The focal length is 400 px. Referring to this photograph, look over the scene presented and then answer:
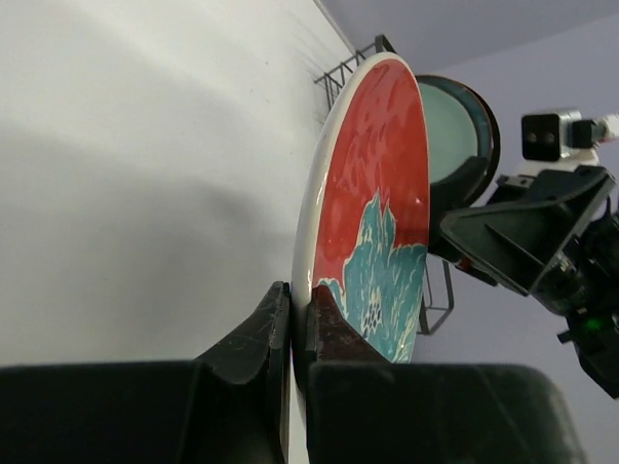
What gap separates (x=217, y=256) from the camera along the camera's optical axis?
1.112 ft

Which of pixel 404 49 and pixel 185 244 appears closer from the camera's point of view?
pixel 185 244

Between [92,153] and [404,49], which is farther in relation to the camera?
[404,49]

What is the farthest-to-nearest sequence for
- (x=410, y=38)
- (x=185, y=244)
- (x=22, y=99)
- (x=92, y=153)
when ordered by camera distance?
(x=410, y=38) > (x=185, y=244) > (x=92, y=153) > (x=22, y=99)

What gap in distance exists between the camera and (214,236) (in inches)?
13.35

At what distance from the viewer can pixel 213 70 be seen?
37.6 centimetres

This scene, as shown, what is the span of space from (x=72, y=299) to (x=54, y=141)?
3.57 inches

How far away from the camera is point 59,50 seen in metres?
0.244

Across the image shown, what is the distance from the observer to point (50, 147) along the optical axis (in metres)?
0.229

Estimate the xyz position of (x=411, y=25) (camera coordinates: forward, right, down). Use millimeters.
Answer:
(759, 192, -391)

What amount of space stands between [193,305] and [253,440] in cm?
25.7

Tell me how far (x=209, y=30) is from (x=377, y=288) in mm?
297

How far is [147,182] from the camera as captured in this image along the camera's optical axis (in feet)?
0.940

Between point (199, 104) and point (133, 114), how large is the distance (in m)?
0.077

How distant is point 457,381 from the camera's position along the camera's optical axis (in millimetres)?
32

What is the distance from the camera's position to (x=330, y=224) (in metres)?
0.183

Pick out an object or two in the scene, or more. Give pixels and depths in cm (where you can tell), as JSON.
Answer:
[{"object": "plate", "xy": [376, 185], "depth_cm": 22.3}, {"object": "rack", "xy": [350, 70]}]

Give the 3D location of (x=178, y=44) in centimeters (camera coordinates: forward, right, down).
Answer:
(33.8, -10.9, -15.6)
